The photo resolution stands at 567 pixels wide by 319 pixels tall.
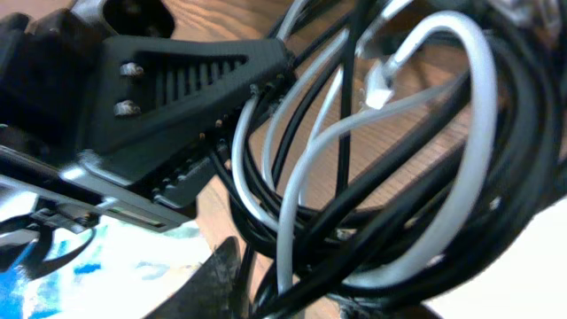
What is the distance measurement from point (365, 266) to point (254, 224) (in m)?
0.05

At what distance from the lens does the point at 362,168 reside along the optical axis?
15.7cm

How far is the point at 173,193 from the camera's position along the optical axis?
0.12 metres

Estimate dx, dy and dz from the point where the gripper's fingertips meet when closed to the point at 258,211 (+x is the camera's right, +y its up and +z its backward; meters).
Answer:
(-0.008, 0.015, -0.014)

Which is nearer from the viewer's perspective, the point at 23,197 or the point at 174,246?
the point at 23,197

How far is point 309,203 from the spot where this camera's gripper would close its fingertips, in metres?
0.12

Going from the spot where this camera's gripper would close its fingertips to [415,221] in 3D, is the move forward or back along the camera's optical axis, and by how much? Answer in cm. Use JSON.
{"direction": "back", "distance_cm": 2.3}

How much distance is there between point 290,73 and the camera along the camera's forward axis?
0.368ft

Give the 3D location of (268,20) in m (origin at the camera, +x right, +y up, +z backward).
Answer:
(-0.008, 0.093, -0.194)

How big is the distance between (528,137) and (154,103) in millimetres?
117

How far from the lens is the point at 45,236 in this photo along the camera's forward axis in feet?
0.42

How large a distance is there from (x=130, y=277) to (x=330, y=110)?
3.096ft

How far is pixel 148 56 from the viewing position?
11.8 cm

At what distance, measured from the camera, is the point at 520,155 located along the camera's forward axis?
67 mm

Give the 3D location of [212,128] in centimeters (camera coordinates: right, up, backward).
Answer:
(-2.8, 1.2, -11.8)

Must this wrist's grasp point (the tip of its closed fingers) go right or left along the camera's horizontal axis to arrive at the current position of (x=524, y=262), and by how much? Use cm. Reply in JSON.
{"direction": "right", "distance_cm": 8.7}

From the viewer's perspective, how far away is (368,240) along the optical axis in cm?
7.2

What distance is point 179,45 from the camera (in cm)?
11.8

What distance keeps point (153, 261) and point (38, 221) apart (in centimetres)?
88.3

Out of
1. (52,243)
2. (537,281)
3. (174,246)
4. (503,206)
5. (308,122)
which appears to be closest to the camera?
(503,206)

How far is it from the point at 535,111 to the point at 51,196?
0.489 ft

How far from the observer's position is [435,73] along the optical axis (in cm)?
10.9

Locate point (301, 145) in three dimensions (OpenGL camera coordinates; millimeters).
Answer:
(15, 9, -202)

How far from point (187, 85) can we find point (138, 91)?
0.02m

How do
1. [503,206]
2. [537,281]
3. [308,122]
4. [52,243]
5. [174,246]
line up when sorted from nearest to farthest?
[503,206], [537,281], [52,243], [308,122], [174,246]

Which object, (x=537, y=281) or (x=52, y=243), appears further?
(x=52, y=243)
